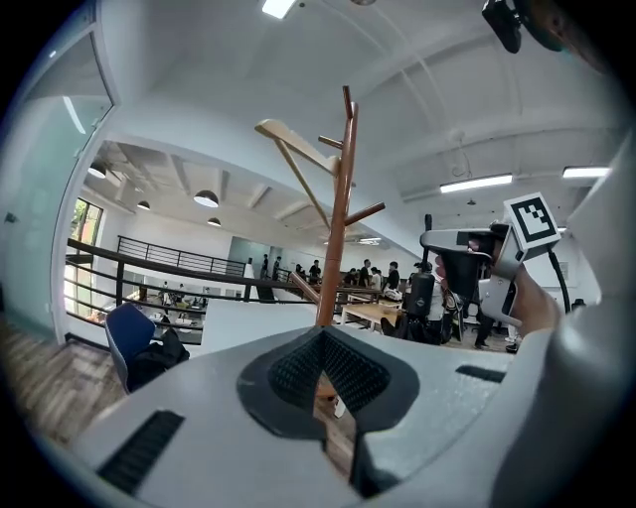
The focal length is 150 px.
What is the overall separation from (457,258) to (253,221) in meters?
6.849

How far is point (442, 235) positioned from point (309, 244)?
717.7cm

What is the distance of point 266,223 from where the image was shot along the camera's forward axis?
6.433 metres

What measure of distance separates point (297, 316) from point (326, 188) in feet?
5.937

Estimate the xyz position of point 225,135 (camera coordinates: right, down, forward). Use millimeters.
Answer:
(-1089, -1354, 1292)

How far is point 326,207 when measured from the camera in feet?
7.279

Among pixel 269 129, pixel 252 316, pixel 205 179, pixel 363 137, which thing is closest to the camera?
pixel 269 129

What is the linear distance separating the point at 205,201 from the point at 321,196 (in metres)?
2.422

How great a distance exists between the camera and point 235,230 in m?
5.732

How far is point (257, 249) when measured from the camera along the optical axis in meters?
6.554

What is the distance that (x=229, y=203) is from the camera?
5.547m

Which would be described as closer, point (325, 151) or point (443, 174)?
point (325, 151)

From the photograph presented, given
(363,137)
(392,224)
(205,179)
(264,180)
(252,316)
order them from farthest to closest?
(205,179) → (392,224) → (363,137) → (264,180) → (252,316)

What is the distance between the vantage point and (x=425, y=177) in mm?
2819

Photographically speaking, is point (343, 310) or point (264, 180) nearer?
point (264, 180)

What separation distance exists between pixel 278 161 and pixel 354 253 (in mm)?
5264

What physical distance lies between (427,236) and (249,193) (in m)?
6.147

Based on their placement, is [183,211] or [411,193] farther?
[183,211]

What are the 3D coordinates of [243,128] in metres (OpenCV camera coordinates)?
(-0.939, -1.544, 1.424)

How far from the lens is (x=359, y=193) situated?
266.4cm

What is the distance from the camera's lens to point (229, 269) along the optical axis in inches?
228.34

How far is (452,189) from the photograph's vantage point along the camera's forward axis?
1962mm

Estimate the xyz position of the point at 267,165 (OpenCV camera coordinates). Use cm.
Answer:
(-63.2, -106.7, 161.9)
